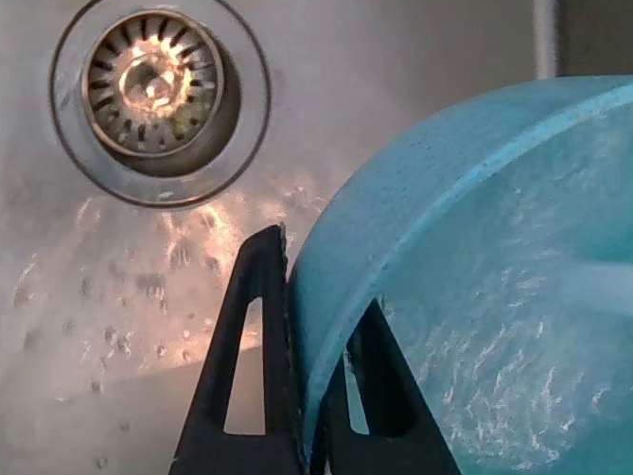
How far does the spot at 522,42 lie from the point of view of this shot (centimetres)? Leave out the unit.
39.8

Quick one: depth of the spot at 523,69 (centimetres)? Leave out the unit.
40.2

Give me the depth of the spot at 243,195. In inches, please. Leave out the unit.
13.6

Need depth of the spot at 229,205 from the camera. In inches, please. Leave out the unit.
13.5

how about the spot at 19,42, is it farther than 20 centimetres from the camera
Yes

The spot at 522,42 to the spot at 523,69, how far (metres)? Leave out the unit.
0.016

